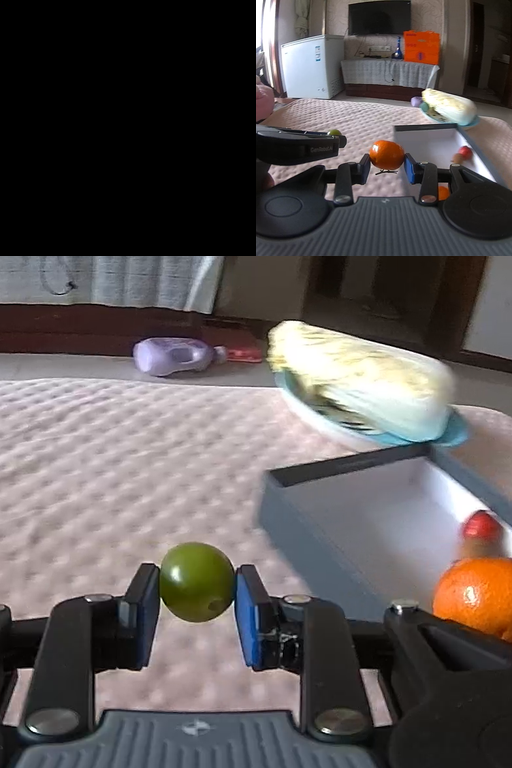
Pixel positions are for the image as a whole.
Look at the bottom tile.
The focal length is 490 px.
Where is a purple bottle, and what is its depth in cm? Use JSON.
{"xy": [177, 357], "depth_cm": 165.3}
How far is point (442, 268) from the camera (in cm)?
261.4
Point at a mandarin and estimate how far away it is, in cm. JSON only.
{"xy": [488, 600], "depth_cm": 12.6}
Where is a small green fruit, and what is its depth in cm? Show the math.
Position in the image: (198, 582)
Edge pixels: (193, 622), (200, 543)
Size in the image = √((200 - 193)² + (622 - 543)²) = 79 px
Real size ≈ 2.6 cm
Distance from the camera = focal length × real size / size in the image = 490 × 2.6 / 79 = 16.1 cm
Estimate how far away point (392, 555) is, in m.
0.316
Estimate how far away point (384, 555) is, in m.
0.314
